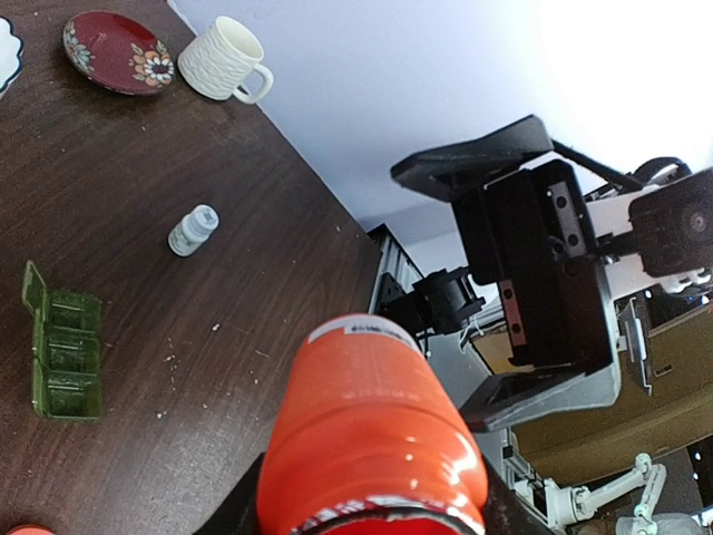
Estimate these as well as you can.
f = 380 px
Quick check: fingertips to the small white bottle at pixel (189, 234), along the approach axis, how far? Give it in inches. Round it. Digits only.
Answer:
9
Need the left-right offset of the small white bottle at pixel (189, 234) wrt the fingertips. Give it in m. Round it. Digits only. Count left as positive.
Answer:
0.16
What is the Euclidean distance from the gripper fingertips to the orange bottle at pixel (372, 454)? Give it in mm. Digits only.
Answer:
41
